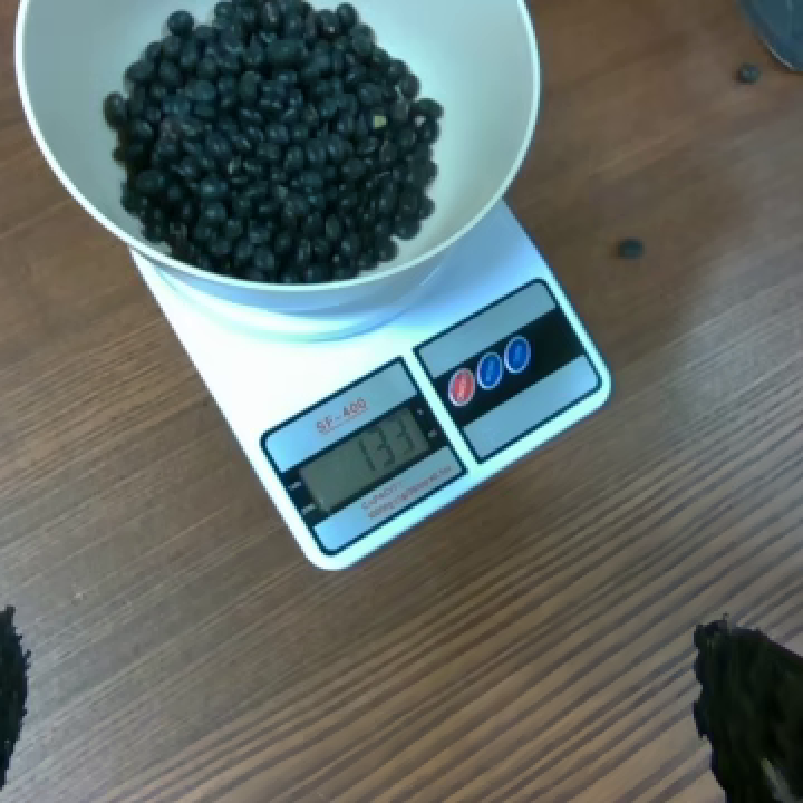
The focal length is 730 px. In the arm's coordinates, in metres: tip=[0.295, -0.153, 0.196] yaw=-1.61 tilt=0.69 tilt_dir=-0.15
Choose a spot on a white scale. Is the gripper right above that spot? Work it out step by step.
White scale: pixel (382, 415)
Spot straight below the gripper: (322, 600)
Gap right in the image ~ 0.021 m
Gap up in the image ~ 0.073 m
Image right, in the arm's axes = (cos(yaw), sin(yaw)) = (cos(-1.61), sin(-1.61)) = (-0.039, -0.999)
Image up, in the arm's axes = (-sin(yaw), cos(yaw)) = (0.999, -0.039)
Move = gap right * image right + gap up * image up = 0.021 * (-0.039, -0.999) + 0.073 * (0.999, -0.039) = (0.072, -0.024) m
New position = tip + move = (0.295, -0.153) + (0.072, -0.024) = (0.367, -0.177) m
Distance to move = sqrt(0.072**2 + (-0.024)**2) = 0.076 m
Lined up (within 0.02 m)? 0.076 >= 0.02, so no
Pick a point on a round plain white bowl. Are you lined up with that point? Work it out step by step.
Round plain white bowl: pixel (467, 43)
Spot straight below the gripper: (322, 600)
Gap right in the image ~ 0.046 m
Gap up in the image ~ 0.207 m
Image right, in the arm's axes = (cos(yaw), sin(yaw)) = (cos(-1.61), sin(-1.61)) = (-0.039, -0.999)
Image up, in the arm's axes = (-sin(yaw), cos(yaw)) = (0.999, -0.039)
Move = gap right * image right + gap up * image up = 0.046 * (-0.039, -0.999) + 0.207 * (0.999, -0.039) = (0.205, -0.054) m
New position = tip + move = (0.295, -0.153) + (0.205, -0.054) = (0.500, -0.207) m
Distance to move = sqrt(0.205**2 + (-0.054)**2) = 0.212 m
Lined up (within 0.02 m)? 0.212 >= 0.02, so no
